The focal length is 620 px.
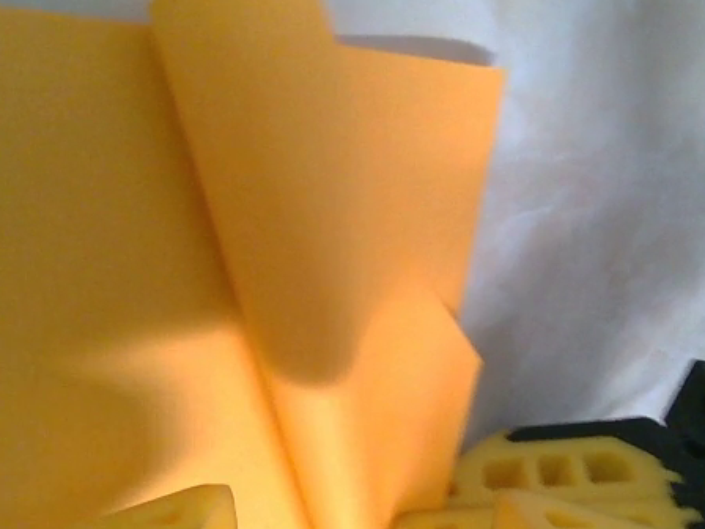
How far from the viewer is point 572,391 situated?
0.648 ft

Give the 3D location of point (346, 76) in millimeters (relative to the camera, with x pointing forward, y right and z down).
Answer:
(98, -1, -29)

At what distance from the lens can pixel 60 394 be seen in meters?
0.083

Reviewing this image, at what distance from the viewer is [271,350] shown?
9.6cm

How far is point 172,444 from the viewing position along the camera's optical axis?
9.8cm

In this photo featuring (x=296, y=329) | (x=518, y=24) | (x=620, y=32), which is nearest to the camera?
(x=296, y=329)

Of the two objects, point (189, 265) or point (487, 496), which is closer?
point (189, 265)

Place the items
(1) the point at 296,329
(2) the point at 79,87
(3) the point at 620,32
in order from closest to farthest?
(2) the point at 79,87
(1) the point at 296,329
(3) the point at 620,32

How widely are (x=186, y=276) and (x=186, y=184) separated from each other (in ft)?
0.044

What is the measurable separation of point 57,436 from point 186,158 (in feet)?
0.139

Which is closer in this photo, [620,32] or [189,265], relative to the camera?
[189,265]

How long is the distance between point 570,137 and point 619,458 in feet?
0.256

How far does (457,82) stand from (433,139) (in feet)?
0.037

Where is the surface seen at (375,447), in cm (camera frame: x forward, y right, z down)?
(12.6, 0.5, 3.8)

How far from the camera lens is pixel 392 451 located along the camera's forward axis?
0.132 metres

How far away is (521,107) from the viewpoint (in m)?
0.133

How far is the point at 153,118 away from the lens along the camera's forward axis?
0.265 feet

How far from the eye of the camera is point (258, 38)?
0.245 feet

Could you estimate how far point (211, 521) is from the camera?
0.259 feet

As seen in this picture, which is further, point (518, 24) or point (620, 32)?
point (620, 32)

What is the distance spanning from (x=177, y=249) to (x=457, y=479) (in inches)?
3.79

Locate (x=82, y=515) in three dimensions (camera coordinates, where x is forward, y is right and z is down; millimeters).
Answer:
(91, -40, 37)

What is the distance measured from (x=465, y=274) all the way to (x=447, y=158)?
0.028m
